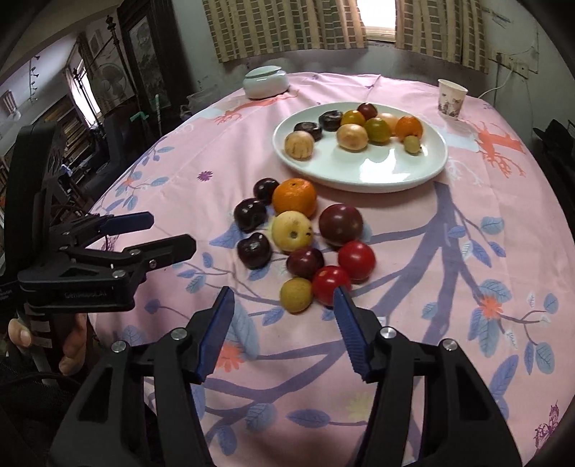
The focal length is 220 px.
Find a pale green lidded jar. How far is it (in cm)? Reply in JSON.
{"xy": [265, 83], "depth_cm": 51.6}
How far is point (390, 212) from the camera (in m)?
0.220
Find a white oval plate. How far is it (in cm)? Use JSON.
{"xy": [377, 169], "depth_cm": 25.9}
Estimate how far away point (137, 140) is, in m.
1.593
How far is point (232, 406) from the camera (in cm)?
11.0
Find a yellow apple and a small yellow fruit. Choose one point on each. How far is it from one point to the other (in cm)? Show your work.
Yellow apple: at (292, 231), depth ≈ 19.0 cm
Small yellow fruit: at (295, 295), depth ≈ 16.1 cm
Gap across the image ≈ 4.8 cm
Depth gap = 19.0 − 16.1 = 2.9 cm
Distance = √(gap across the image² + depth gap²) = √(4.8² + 2.9²) = 5.6 cm
